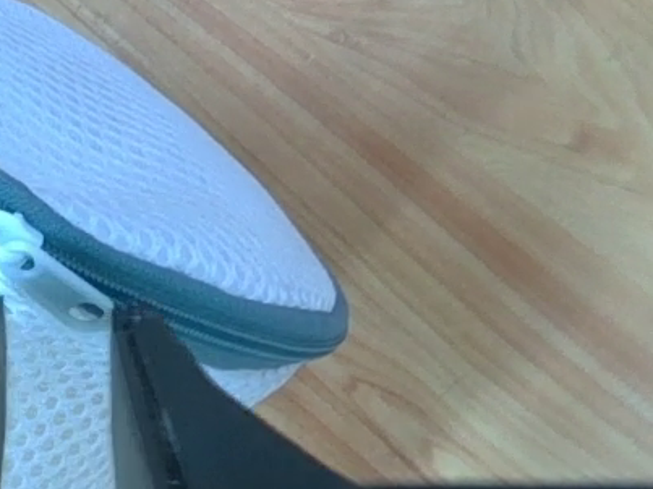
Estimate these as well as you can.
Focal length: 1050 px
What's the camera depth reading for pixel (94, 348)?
17.2 cm
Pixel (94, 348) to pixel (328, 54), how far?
15.0 cm
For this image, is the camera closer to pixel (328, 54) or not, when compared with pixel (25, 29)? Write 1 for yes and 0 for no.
0
